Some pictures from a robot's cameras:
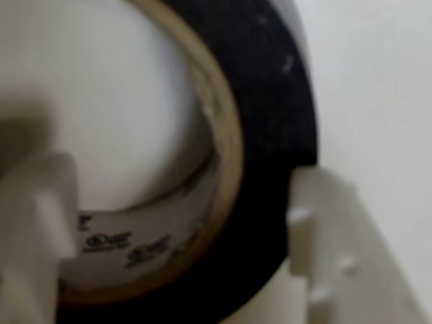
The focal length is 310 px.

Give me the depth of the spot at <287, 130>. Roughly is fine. The scene depth at the spot at <287, 130> is 94 mm.
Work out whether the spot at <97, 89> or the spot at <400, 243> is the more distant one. Between the spot at <97, 89> and the spot at <400, 243>, the greater distance from the camera belongs to the spot at <400, 243>.
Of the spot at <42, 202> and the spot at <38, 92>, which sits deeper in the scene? Checking the spot at <42, 202> against the spot at <38, 92>, the farther from the camera turns out to be the spot at <38, 92>.
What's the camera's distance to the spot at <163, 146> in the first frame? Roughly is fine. The camera sees the spot at <163, 146> in the first frame at a depth of 129 mm.
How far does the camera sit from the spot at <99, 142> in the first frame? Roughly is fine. The estimated depth of the spot at <99, 142> in the first frame from the camera is 130 mm.
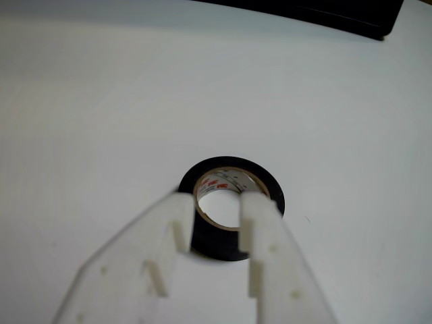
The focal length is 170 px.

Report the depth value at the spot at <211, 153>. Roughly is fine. From the viewpoint of this photo, the spot at <211, 153> is 200 mm away.
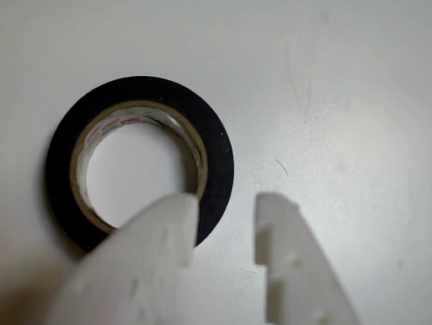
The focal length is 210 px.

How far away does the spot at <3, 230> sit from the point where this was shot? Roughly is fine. The depth of the spot at <3, 230> is 121 mm.
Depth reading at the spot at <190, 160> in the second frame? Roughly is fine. The scene depth at the spot at <190, 160> in the second frame is 195 mm.
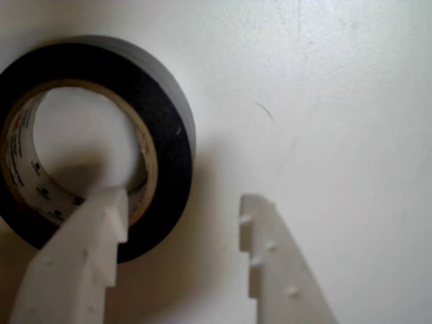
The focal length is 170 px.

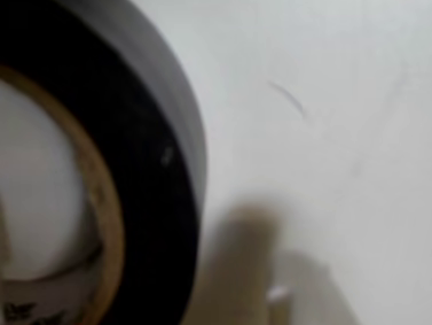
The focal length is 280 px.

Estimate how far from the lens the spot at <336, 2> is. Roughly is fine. The distance from the camera to the spot at <336, 2> is 103 mm.
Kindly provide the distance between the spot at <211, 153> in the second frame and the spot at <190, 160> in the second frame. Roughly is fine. The actual distance between the spot at <211, 153> in the second frame and the spot at <190, 160> in the second frame is close to 26 mm.
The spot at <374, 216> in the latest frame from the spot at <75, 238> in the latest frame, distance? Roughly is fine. Taking depth into account, the spot at <374, 216> in the latest frame and the spot at <75, 238> in the latest frame are 124 mm apart.
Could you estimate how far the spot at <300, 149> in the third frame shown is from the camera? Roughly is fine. Relative to the camera, the spot at <300, 149> in the third frame shown sits at a depth of 138 mm.
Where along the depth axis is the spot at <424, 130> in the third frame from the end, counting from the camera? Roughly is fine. The spot at <424, 130> in the third frame from the end is at a depth of 147 mm.
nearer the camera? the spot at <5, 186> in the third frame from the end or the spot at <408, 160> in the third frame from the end In the comparison between the spot at <5, 186> in the third frame from the end and the spot at <408, 160> in the third frame from the end, the closer to the camera is the spot at <5, 186> in the third frame from the end.
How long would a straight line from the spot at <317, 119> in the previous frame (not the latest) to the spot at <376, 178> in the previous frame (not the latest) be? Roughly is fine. The spot at <317, 119> in the previous frame (not the latest) and the spot at <376, 178> in the previous frame (not the latest) are 65 mm apart.
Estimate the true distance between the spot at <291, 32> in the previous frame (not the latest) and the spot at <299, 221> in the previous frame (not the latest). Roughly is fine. Between the spot at <291, 32> in the previous frame (not the latest) and the spot at <299, 221> in the previous frame (not the latest), the distance is 129 mm.
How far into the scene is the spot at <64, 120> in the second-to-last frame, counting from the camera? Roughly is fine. Measured from the camera, the spot at <64, 120> in the second-to-last frame is 114 mm away.
